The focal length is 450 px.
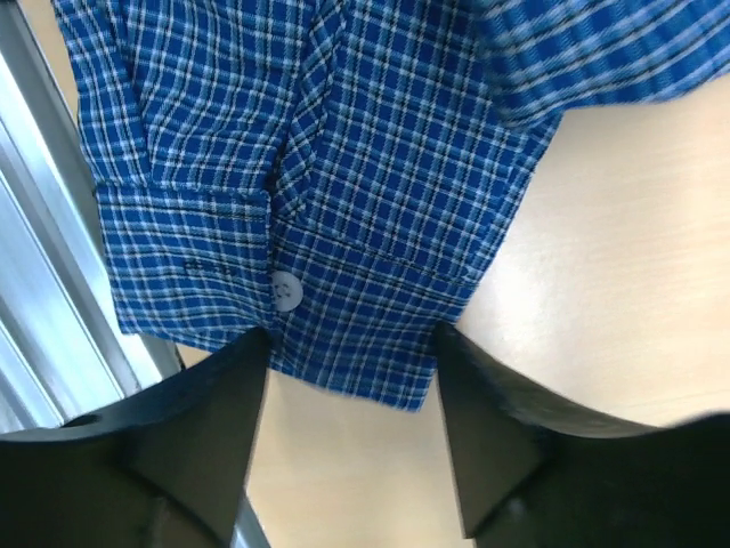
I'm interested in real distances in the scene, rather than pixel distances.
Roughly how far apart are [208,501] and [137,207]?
0.078 m

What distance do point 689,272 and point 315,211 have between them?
0.369 feet

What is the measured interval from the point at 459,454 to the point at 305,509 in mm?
104

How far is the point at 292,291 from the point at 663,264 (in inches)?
4.37

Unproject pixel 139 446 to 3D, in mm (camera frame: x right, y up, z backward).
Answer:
(-33, -24, -64)

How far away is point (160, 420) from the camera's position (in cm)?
7.3

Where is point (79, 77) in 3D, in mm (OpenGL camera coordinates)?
(-72, 50, -112)

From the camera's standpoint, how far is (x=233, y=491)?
10.7cm

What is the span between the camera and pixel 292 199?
12.5 cm

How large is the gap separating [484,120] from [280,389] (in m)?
0.112

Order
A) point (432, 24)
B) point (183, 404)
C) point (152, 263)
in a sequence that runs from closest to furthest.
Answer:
point (183, 404) < point (432, 24) < point (152, 263)

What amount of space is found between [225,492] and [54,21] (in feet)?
0.417

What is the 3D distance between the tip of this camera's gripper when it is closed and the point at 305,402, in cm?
3.5

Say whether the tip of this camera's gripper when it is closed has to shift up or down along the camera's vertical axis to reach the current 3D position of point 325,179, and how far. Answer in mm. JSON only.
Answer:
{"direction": "up", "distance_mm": 46}

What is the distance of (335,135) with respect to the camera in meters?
0.119

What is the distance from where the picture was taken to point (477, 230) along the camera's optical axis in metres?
0.127

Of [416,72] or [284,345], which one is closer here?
[416,72]

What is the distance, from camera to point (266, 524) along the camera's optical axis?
19.0 centimetres

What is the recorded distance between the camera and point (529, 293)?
14.0 cm

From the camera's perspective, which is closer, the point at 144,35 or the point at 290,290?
the point at 144,35

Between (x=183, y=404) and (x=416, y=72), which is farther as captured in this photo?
(x=416, y=72)

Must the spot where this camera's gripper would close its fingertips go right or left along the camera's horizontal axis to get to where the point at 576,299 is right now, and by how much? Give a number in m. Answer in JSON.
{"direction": "right", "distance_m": 0.070}

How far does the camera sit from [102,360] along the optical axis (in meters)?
0.157

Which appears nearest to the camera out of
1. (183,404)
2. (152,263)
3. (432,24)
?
(183,404)

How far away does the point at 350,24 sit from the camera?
0.353 ft

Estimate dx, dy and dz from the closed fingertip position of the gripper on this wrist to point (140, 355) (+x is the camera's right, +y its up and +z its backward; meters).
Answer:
(-0.074, -0.008, -0.008)

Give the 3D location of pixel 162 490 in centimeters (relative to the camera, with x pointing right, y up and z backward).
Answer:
(-3.2, -3.4, -7.1)
